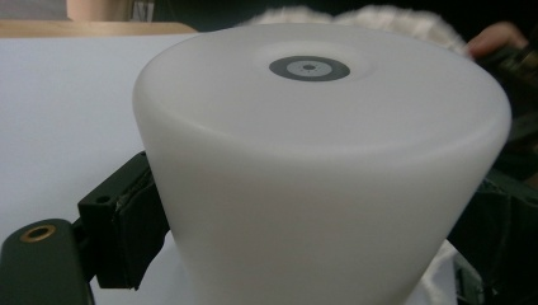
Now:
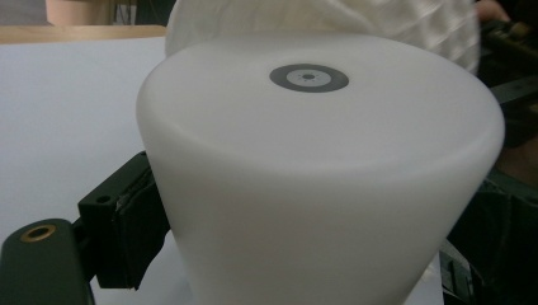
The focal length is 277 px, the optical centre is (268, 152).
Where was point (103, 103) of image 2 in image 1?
[128, 96]
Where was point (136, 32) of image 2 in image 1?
[156, 29]
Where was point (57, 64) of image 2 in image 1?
[85, 57]
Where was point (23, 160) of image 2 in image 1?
[57, 147]
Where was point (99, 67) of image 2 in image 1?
[123, 62]
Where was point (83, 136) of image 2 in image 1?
[110, 127]
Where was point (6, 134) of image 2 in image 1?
[41, 122]
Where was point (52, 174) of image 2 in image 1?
[83, 162]
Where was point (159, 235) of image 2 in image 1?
on the gripper
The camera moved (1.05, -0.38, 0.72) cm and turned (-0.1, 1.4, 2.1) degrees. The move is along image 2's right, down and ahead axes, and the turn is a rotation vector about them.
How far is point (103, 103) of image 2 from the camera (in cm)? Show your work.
Same point in image 1: (128, 96)
Lens distortion: small
Without the rotation = (128, 96) rotated by (0.1, -1.4, -2.1) degrees = (117, 100)
Parallax in x = 117 - 103 = 14 px
Pixels from centre = 117 - 268 = -151 px
Depth = (focal length · move right - pixels from centre · move ahead) / parallax = (277 · 1.05 - (-151) · 0.72) / 14 = (290.85 - (-108.72)) / 14 = 399.57 / 14 = 28.5 cm
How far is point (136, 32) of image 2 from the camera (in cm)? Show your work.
Same point in image 1: (156, 29)
Lens distortion: small
Without the rotation = (156, 29) rotated by (0.1, -1.4, -2.1) degrees = (143, 31)
Parallax in x = 143 - 136 = 7 px, too small to triangulate
Estimated depth ≈ 47.3 cm
